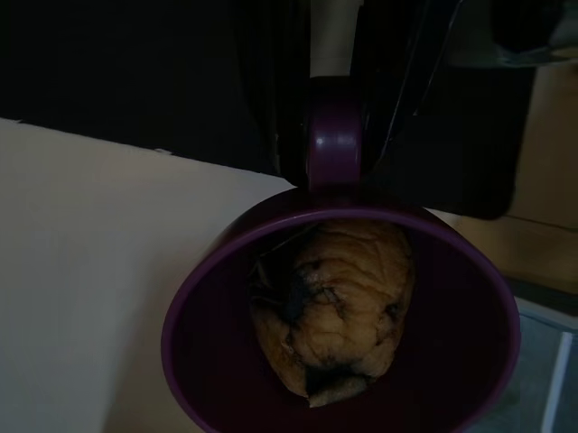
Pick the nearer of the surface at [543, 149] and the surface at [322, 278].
The surface at [322, 278].

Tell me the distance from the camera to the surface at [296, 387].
12.3cm.

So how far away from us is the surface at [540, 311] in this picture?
41.5cm.

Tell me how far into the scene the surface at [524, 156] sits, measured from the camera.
73.6cm.

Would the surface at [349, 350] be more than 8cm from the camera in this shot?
Yep.

